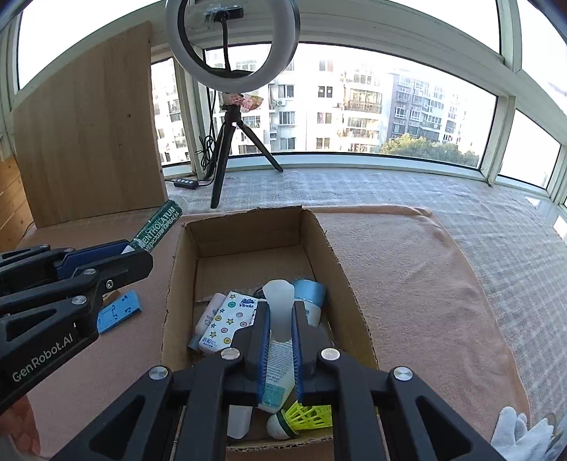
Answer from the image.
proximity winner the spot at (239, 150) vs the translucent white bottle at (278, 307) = translucent white bottle at (278, 307)
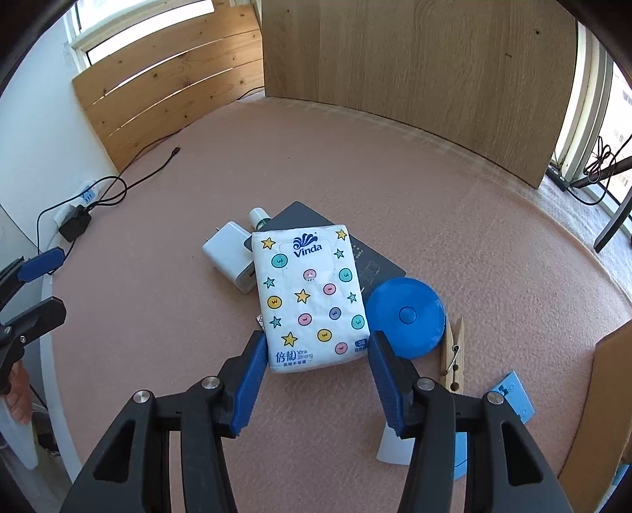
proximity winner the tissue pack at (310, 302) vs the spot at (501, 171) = tissue pack at (310, 302)
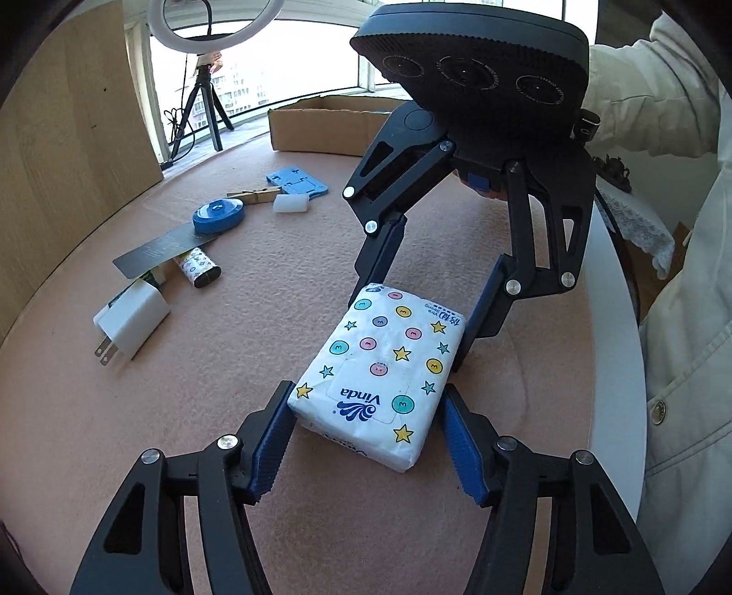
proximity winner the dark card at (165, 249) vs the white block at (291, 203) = dark card
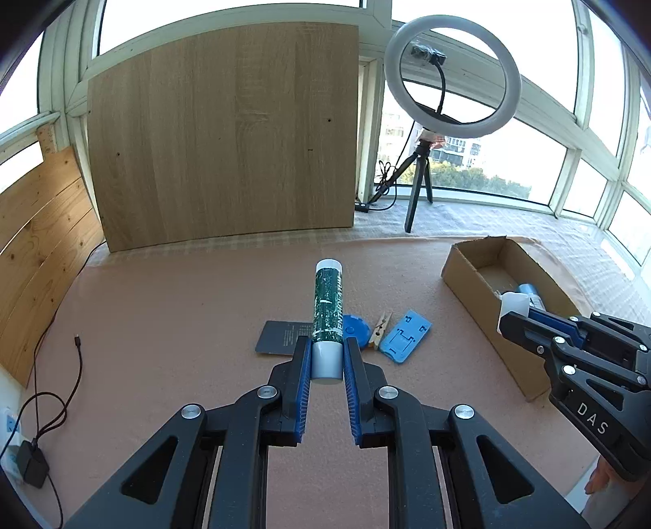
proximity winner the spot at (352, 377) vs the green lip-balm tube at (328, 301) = spot at (352, 377)
